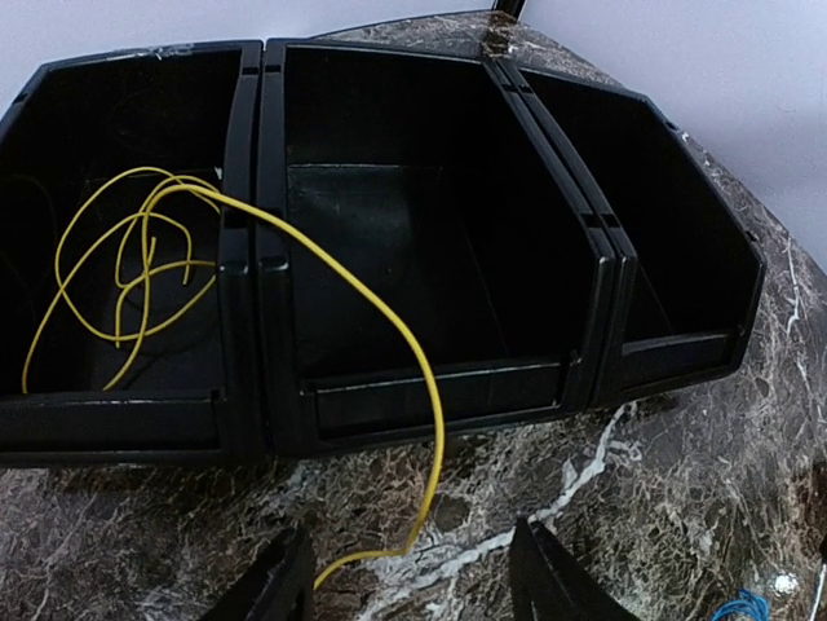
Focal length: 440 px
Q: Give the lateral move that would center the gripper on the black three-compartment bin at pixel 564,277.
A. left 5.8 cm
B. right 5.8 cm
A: B. right 5.8 cm
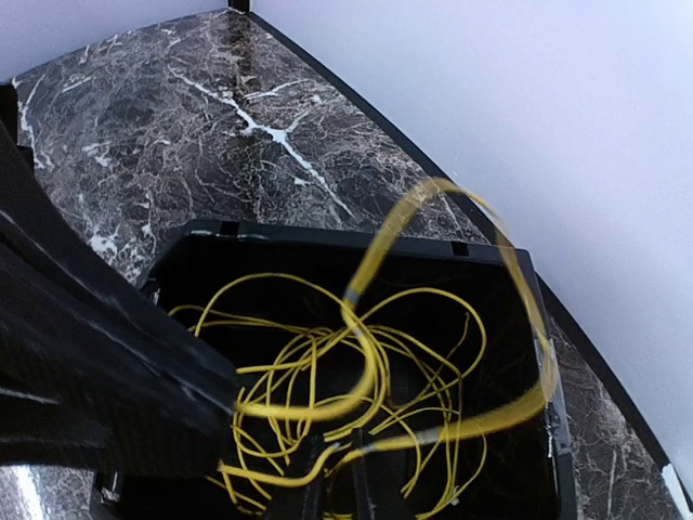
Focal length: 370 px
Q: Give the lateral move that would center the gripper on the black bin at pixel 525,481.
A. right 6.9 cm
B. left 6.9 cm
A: A. right 6.9 cm
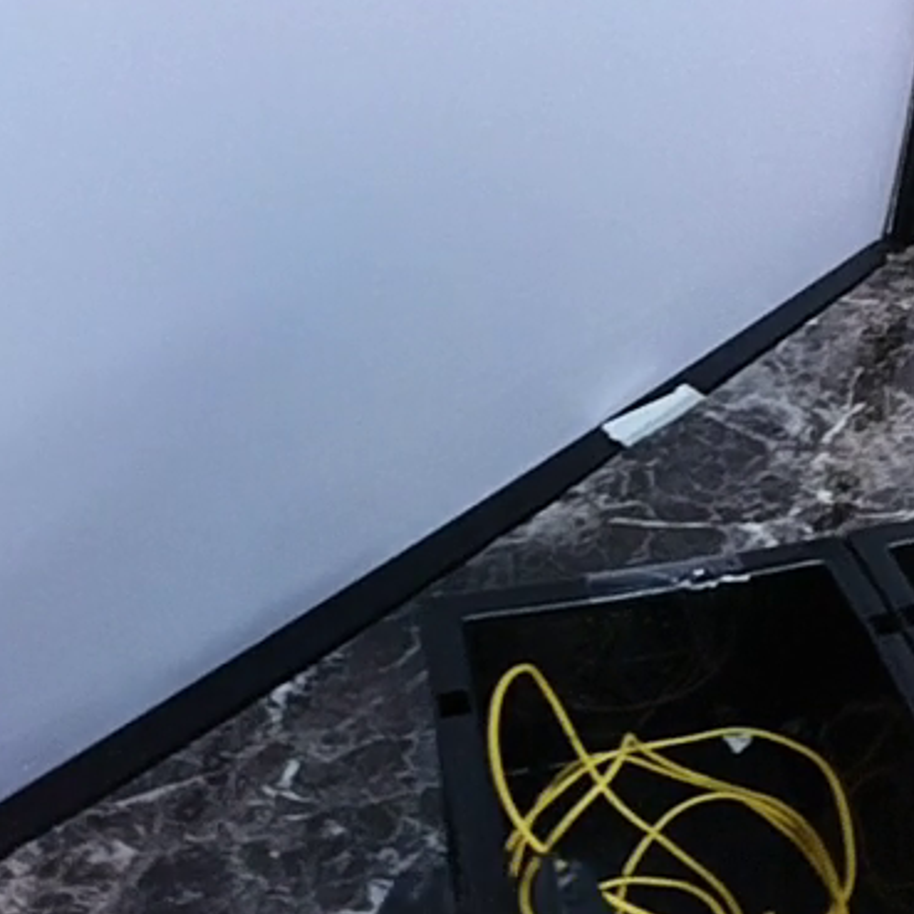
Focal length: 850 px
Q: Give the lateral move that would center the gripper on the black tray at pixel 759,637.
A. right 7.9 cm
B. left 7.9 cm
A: A. right 7.9 cm
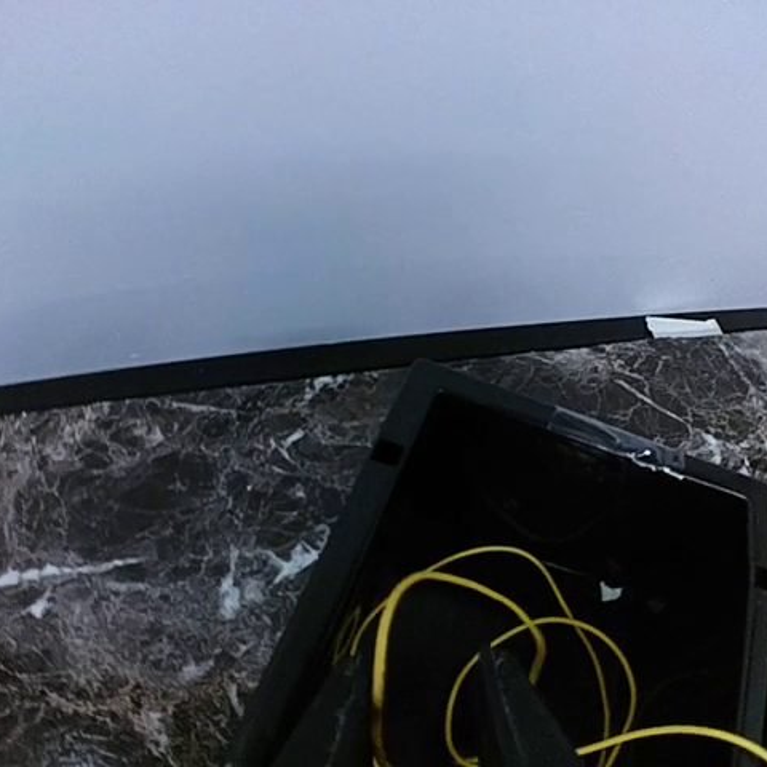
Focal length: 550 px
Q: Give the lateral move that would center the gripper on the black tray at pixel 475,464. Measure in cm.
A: right 1.6 cm
